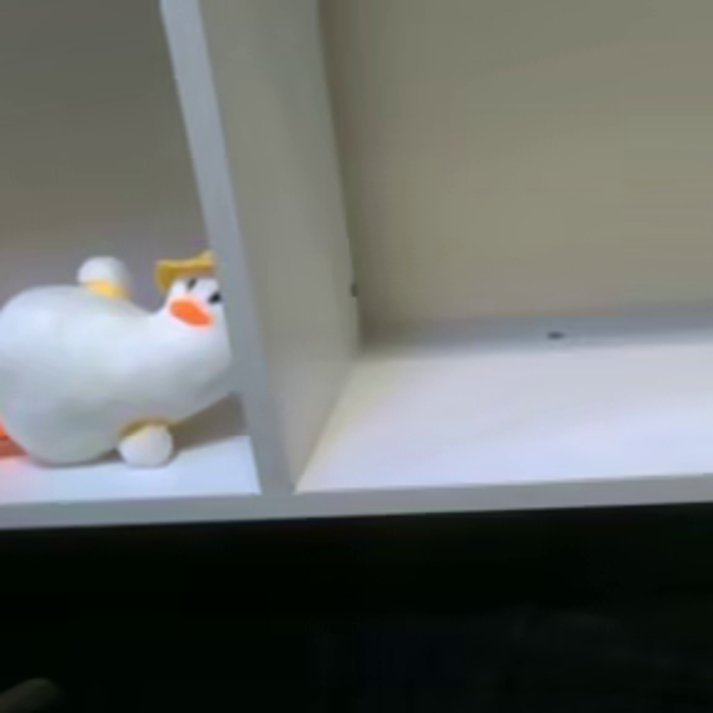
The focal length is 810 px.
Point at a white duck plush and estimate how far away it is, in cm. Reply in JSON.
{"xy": [105, 370], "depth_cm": 32.7}
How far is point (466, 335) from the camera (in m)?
0.457
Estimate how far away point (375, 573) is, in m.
0.418
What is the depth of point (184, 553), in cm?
45.0
